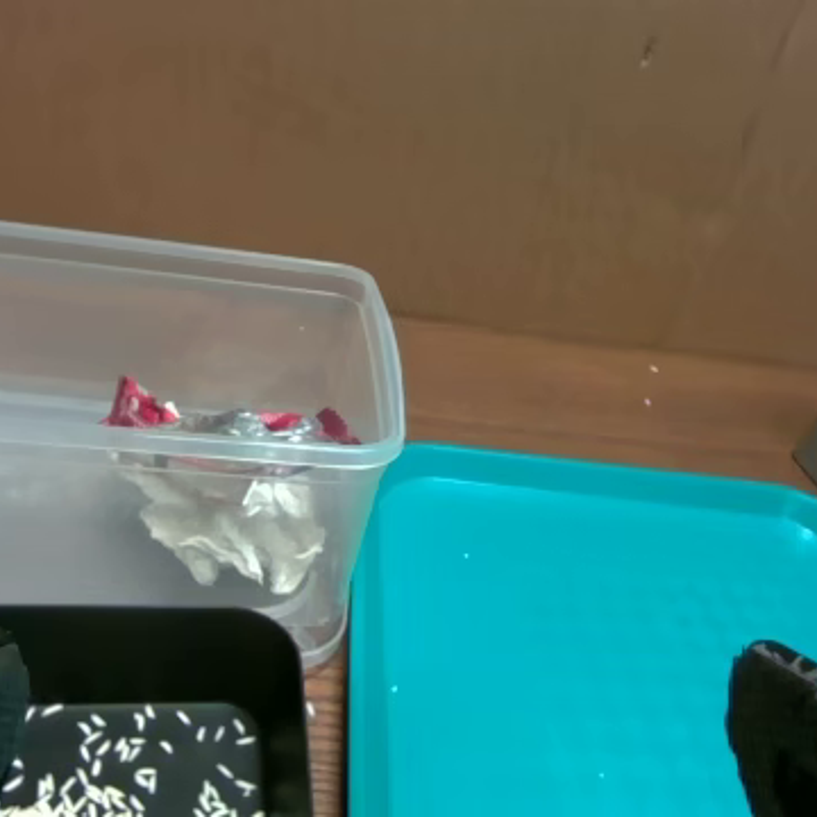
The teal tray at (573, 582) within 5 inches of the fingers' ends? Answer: no
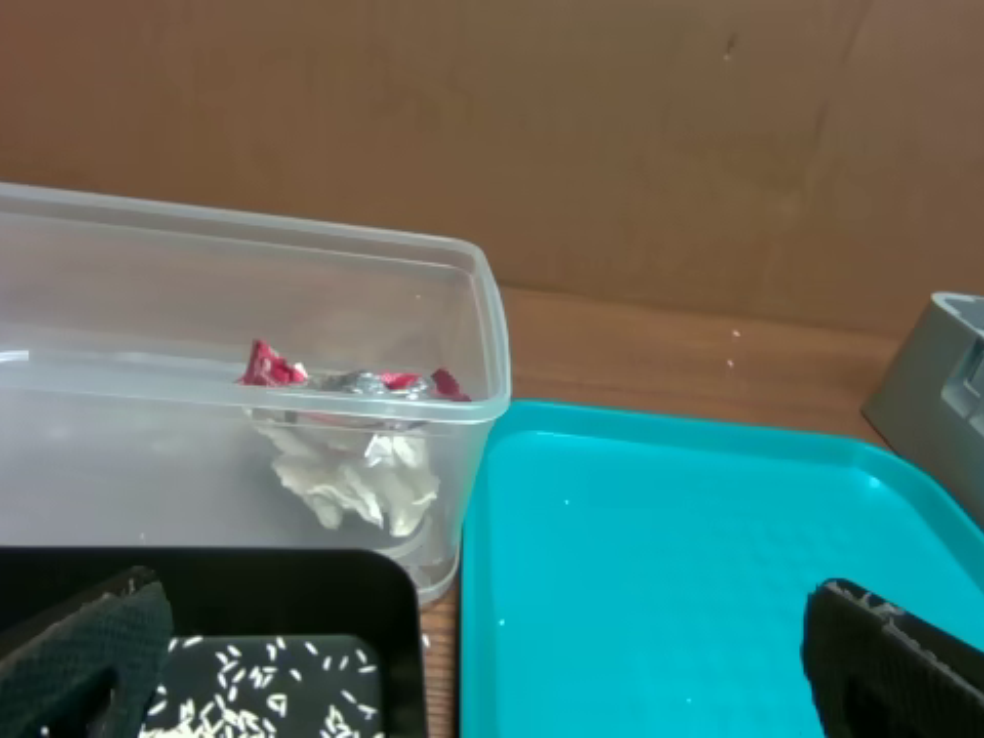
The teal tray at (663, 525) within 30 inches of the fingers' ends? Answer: yes
